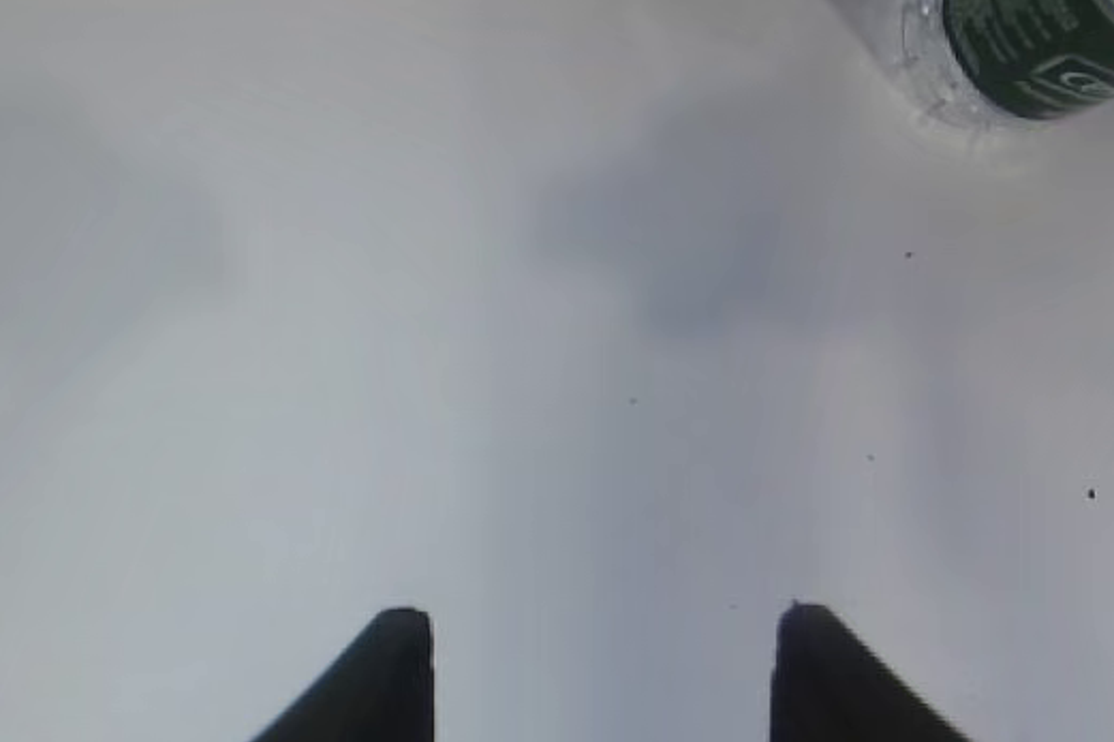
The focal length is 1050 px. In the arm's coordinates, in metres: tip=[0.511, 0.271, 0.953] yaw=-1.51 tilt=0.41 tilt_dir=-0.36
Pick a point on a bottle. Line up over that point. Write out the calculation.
Bottle: pixel (1035, 24)
Spot straight below the gripper: (487, 519)
Error right in the picture ≈ 0.123 m
Error up in the picture ≈ 0.124 m
Picture right, in the arm's axes = (cos(yaw), sin(yaw)) = (cos(-1.51), sin(-1.51)) = (0.061, -0.998)
Picture up, in the arm's axes = (-sin(yaw), cos(yaw)) = (0.998, 0.061)
Move = error right × picture right + error up × picture up = 0.123 × (0.061, -0.998) + 0.124 × (0.998, 0.061) = (0.131, -0.115) m
Target = tip + move = (0.511, 0.271) + (0.131, -0.115) = (0.642, 0.156) m
Length of the move = √(0.131² + (-0.115)²) = 0.174 m
Lined up before the move (within 0.02 m)? 0.174 ≥ 0.02, so no
